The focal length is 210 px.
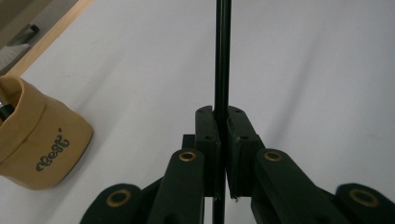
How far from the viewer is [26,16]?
1120mm

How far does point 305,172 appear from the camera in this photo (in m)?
0.146

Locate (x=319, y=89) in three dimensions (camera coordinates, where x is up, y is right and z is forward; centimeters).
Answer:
(1.8, 9.9, 16.9)

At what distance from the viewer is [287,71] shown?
0.609ft

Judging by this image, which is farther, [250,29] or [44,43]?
[44,43]

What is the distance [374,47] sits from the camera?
0.560 ft

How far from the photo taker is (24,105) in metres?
0.158

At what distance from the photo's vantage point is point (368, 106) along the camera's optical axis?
0.152 metres

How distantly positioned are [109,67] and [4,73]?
5.572 feet

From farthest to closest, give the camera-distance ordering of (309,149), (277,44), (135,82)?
(135,82) > (277,44) > (309,149)

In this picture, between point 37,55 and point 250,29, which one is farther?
point 37,55

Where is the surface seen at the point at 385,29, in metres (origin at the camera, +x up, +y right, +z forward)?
(0.070, 0.159, 0.174)

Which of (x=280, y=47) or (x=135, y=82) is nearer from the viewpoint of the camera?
(x=280, y=47)

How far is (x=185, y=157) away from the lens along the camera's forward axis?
0.070 meters

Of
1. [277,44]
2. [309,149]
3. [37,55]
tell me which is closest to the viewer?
[309,149]

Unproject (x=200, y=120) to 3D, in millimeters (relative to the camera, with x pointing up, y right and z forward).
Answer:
(-4, 1, 90)

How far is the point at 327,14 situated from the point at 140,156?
0.224 m

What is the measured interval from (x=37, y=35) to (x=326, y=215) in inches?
87.24

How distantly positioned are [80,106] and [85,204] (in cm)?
11.5

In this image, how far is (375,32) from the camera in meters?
0.176

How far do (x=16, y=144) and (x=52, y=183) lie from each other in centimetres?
5.6

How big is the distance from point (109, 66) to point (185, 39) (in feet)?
0.347

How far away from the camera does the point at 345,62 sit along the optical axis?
0.173 m
